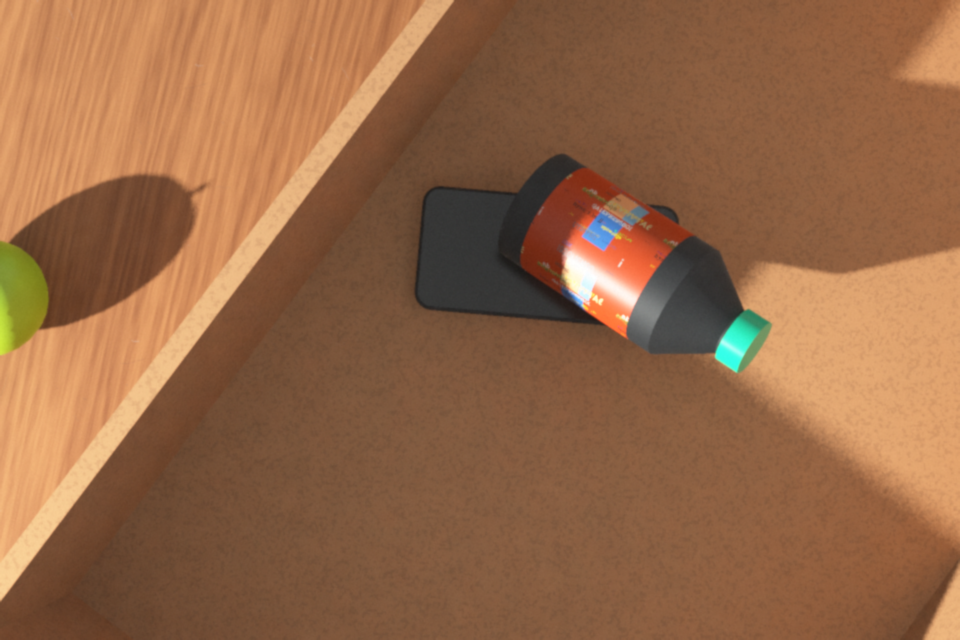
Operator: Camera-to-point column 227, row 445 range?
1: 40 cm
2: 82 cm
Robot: 2
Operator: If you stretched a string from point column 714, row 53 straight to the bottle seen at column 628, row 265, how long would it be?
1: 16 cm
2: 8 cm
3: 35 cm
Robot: 1
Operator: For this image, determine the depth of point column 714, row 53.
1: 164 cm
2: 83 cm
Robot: 2
